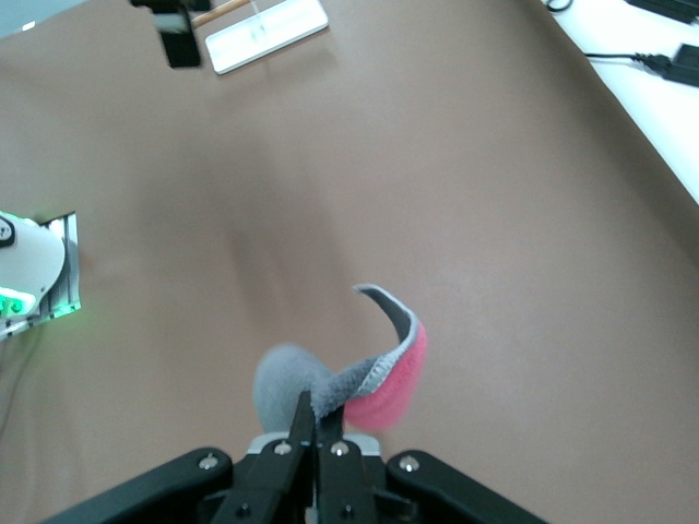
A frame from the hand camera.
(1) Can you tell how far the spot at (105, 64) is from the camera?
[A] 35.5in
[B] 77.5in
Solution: A
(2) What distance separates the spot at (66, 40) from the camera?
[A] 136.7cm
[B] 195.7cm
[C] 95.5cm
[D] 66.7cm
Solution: C
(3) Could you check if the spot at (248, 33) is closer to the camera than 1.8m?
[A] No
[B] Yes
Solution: B
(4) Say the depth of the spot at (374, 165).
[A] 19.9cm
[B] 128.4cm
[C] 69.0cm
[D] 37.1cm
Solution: C
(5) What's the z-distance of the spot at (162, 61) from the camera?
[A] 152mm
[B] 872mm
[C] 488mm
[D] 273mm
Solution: B
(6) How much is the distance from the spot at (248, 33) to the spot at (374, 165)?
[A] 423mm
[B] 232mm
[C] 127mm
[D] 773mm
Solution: A
